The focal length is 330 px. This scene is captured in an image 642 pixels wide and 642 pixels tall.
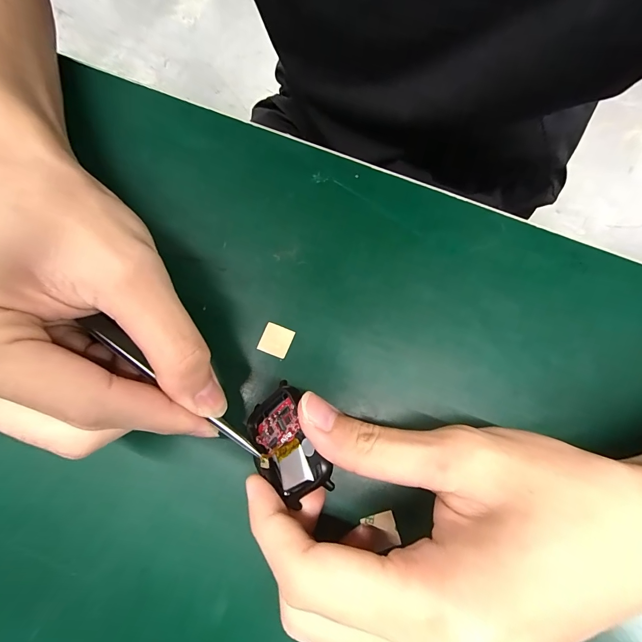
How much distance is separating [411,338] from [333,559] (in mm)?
108

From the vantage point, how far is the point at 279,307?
17.9 cm

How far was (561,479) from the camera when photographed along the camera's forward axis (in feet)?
0.344

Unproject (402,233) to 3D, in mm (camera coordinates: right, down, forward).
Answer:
(47, -50, 190)

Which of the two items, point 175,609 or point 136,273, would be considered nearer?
point 136,273

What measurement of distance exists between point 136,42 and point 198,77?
198 millimetres

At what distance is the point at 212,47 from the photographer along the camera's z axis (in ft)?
3.698

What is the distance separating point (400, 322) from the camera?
0.178m

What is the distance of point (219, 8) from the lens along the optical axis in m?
1.150

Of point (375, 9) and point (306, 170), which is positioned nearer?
point (306, 170)

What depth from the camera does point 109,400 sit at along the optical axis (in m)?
0.115

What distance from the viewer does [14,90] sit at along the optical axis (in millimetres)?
156

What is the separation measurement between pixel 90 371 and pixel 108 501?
0.081 m

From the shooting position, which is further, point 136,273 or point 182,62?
point 182,62

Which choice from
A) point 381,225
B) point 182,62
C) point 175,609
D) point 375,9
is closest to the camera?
point 175,609

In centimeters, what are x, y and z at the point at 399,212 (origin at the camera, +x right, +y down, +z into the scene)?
(4.6, -6.3, 19.4)

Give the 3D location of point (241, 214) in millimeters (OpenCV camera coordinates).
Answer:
(-45, -61, 195)

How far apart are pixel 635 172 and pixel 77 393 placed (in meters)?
1.541

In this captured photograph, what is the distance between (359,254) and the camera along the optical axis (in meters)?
0.186

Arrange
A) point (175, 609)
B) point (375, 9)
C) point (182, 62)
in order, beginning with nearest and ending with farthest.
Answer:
point (175, 609) → point (375, 9) → point (182, 62)

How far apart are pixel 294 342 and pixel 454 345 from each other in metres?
0.085

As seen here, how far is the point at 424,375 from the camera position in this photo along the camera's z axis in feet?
0.552

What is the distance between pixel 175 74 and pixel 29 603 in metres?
1.373
